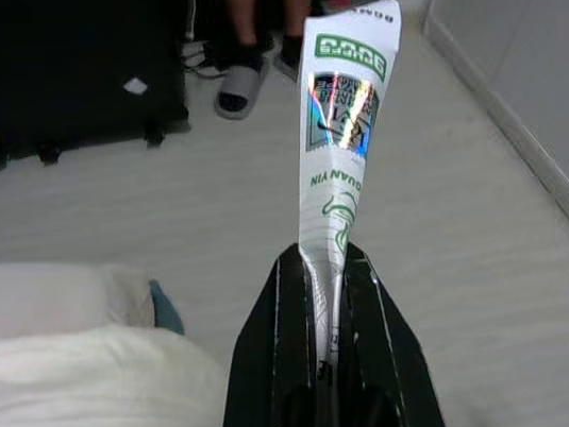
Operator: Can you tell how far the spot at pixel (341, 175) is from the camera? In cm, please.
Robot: 9.9
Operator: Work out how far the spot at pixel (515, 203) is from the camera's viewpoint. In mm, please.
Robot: 982
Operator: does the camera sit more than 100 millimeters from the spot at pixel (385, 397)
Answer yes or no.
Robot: no
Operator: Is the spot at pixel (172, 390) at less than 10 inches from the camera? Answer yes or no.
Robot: no
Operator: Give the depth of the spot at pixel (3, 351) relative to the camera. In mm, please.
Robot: 370
